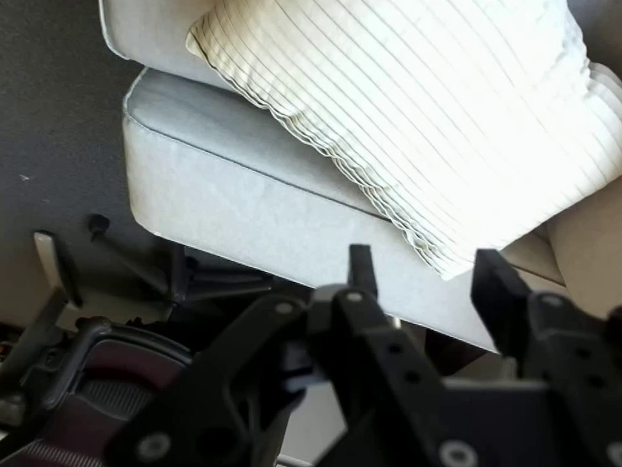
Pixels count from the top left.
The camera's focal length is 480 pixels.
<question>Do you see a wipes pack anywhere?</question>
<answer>Nope</answer>
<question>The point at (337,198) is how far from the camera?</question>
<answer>The depth is 588 millimeters.</answer>
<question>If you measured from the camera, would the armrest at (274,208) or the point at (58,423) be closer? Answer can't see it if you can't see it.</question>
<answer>The armrest at (274,208) is the nearer one.</answer>
